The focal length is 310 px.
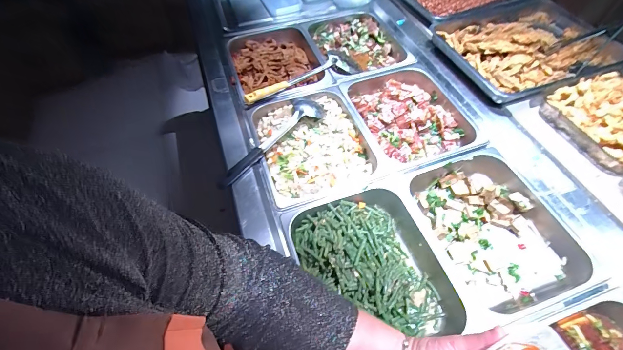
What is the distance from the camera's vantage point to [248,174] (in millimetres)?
667

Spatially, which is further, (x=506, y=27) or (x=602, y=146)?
(x=506, y=27)

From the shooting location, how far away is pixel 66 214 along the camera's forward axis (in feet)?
0.532

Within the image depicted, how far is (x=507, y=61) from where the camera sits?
806 millimetres

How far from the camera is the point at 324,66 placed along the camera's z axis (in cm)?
88.3

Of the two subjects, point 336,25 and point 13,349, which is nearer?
point 13,349

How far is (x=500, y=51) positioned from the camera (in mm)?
808

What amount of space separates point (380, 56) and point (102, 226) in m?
0.994

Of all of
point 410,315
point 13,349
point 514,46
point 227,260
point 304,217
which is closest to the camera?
point 13,349

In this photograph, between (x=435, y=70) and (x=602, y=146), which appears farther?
(x=435, y=70)

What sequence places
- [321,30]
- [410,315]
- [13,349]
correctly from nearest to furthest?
[13,349] → [410,315] → [321,30]

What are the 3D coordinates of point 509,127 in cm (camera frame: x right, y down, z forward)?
(47.2, -11.3, 72.7)

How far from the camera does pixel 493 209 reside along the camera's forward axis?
65.9 centimetres

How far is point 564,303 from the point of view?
0.514 meters

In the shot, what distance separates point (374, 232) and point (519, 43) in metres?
0.647

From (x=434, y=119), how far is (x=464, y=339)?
1.964 feet

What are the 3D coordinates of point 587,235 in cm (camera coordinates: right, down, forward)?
(52.2, 11.5, 57.8)

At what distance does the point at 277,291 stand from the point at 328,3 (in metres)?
1.150

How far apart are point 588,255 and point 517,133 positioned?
0.959 ft

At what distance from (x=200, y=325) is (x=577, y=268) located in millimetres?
689

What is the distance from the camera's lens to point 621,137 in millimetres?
634

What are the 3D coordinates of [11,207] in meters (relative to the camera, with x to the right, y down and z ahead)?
(-0.142, 0.015, 0.145)

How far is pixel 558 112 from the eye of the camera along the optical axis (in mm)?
708
